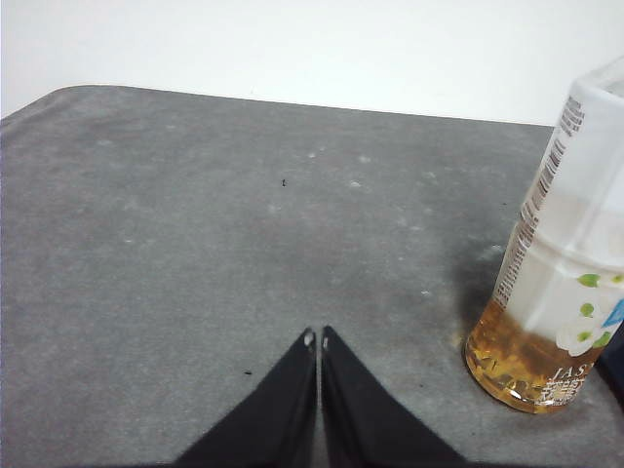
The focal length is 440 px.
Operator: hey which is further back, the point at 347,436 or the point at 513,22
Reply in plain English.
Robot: The more distant is the point at 513,22.
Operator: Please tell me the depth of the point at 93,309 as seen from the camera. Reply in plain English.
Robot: 291 mm from the camera.
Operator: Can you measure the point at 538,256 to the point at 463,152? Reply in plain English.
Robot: Roughly 401 mm.
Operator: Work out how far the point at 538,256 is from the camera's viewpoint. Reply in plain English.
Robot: About 217 mm from the camera.
